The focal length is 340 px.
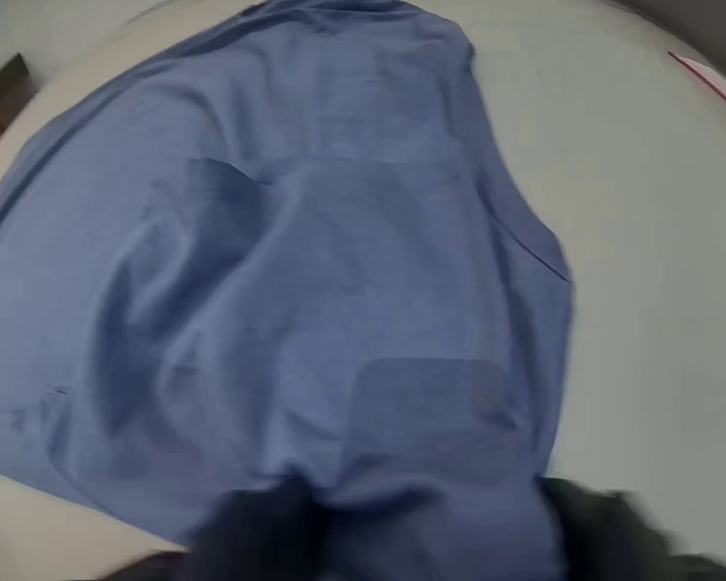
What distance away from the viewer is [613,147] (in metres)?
0.18

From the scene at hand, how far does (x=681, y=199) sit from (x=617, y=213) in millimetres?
70

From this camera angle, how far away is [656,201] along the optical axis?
15.0 centimetres

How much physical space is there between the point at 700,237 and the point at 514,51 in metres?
0.24

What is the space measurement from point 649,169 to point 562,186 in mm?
85

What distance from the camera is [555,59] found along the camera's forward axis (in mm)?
251

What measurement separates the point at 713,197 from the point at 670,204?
63mm

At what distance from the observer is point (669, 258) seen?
0.427 ft

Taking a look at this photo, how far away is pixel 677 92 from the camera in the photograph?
9.34 inches

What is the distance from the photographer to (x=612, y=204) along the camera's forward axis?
0.15 m

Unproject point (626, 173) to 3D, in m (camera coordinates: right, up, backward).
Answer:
(0.159, 0.081, -0.163)

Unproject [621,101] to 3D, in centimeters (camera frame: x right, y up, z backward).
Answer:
(21.0, 17.7, -21.1)

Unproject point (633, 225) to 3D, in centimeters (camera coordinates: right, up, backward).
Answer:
(14.2, 4.1, -14.2)

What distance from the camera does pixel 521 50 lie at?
10.22 inches

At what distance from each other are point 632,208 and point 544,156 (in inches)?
2.36

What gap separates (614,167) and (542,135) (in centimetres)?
5.0

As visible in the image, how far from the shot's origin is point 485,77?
0.789ft

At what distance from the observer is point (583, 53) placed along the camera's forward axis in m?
0.27
